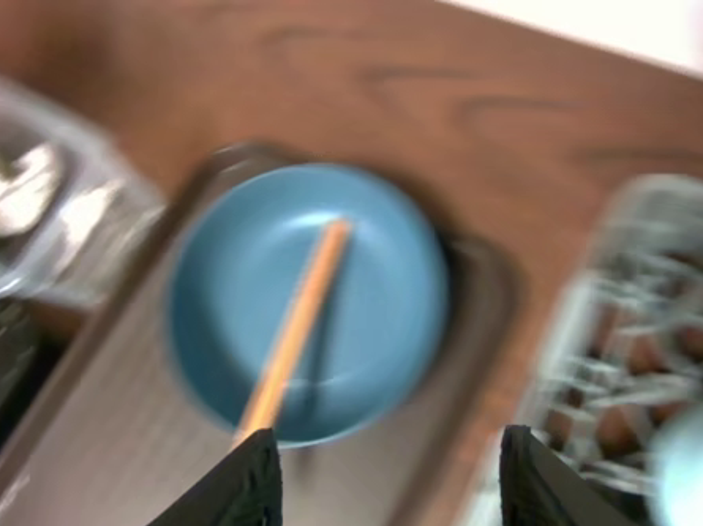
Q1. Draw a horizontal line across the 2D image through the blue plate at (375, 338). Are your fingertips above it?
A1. no

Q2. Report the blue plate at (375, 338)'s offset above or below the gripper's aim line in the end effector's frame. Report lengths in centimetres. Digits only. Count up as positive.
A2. -12.7

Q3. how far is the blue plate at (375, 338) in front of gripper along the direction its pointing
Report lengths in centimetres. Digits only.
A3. 26.0

